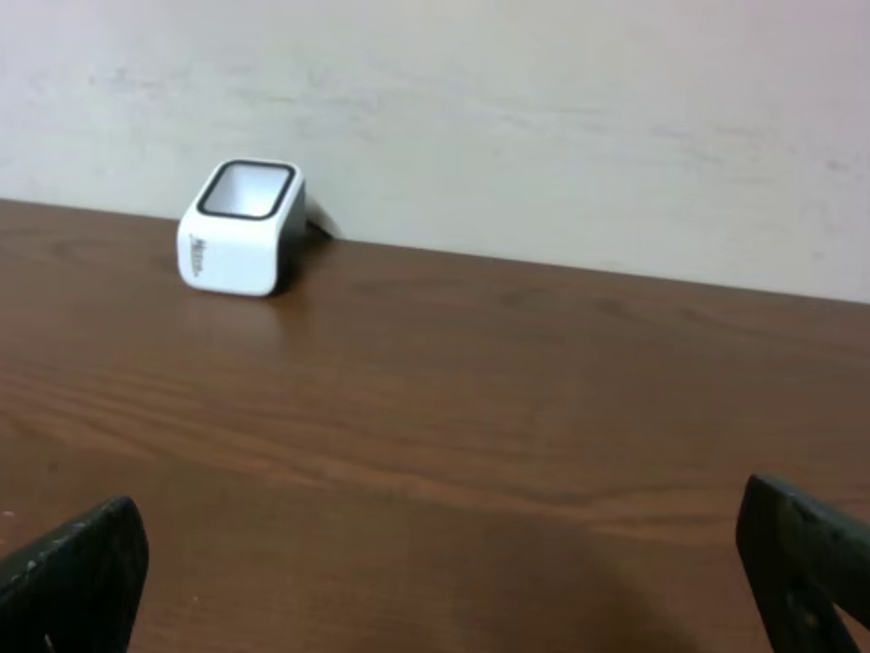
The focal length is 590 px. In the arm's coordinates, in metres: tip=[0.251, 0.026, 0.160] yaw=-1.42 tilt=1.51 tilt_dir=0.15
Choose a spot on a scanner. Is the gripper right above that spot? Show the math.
Scanner: at (240, 225)
Where the gripper would land: below the picture
Error right in the picture ≈ -0.151 m
Error up in the picture ≈ 0.387 m
Picture right, in the arm's axes = (cos(yaw), sin(yaw)) = (cos(-1.42), sin(-1.42)) = (0.150, -0.989)
Picture up, in the arm's axes = (-sin(yaw), cos(yaw)) = (0.989, 0.150)
Move = error right × picture right + error up × picture up = -0.151 × (0.150, -0.989) + 0.387 × (0.989, 0.150) = (0.360, 0.207) m
New position = tip + move = (0.251, 0.026) + (0.360, 0.207) = (0.611, 0.233) m
Distance to move = √(0.360² + 0.207²) = 0.415 m
Lined up (within 0.02 m)? 0.415 ≥ 0.02, so no
